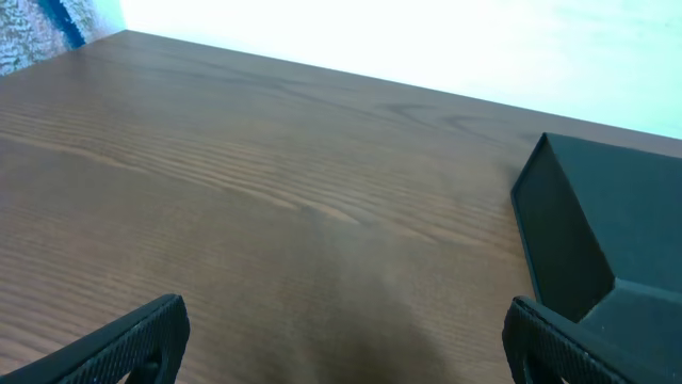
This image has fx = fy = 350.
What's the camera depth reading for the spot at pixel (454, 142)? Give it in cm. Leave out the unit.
46.2
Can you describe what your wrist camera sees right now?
I see a brown surface stretching away from me, with a dark, angular object standing on the right side. The tips of my two black gripper fingers show at the bottom corners, with nothing held between them. Beyond the far edge it is very bright and pale, with a patch of blue and white at the top left.
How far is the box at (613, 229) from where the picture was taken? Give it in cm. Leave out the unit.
23.6
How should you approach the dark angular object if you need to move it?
Nudge it gently from the side
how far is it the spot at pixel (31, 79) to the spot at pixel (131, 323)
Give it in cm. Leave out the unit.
57.7
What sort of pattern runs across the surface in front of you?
Wood grain
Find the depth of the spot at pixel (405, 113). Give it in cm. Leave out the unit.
50.9
